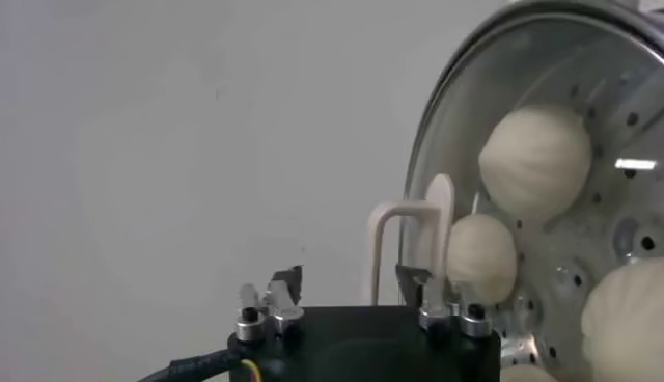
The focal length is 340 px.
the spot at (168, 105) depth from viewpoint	48 centimeters
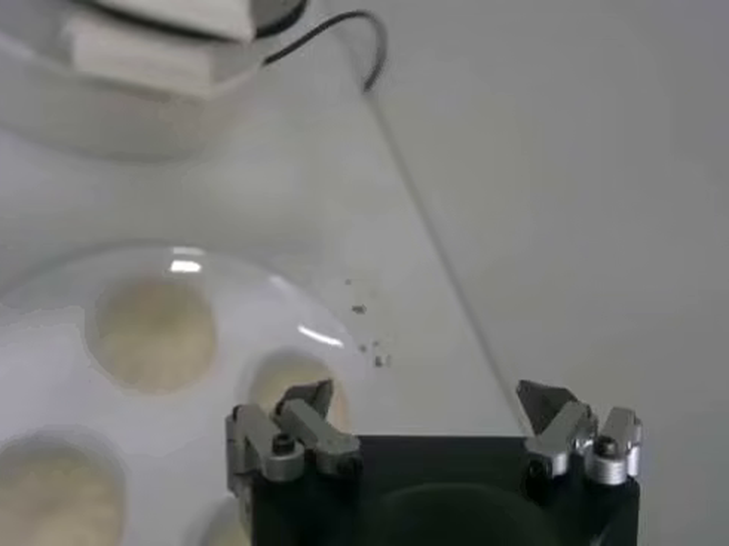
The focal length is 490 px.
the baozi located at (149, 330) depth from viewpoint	36 centimeters
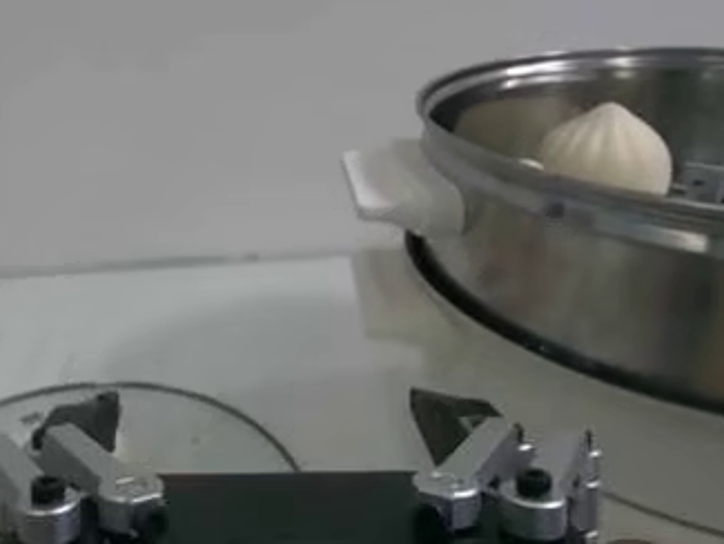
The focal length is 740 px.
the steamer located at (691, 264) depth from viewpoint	26 centimeters
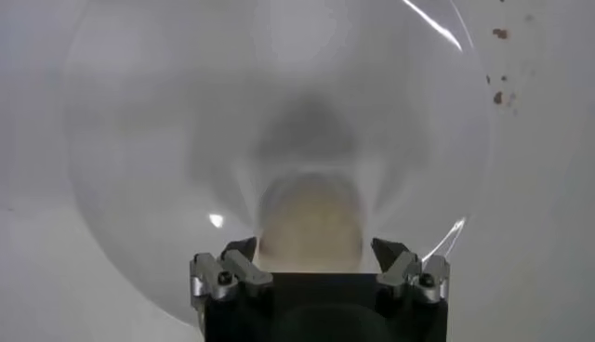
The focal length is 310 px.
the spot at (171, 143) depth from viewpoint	23 centimeters
